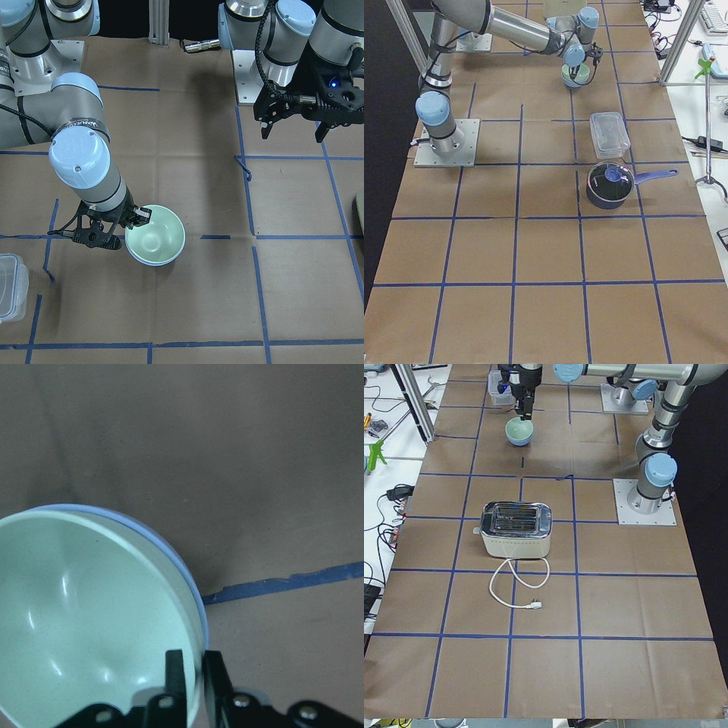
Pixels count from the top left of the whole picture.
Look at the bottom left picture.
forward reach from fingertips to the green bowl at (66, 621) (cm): 6.6
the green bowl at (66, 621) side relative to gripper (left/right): left
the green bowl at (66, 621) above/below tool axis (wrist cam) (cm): 0.4 up
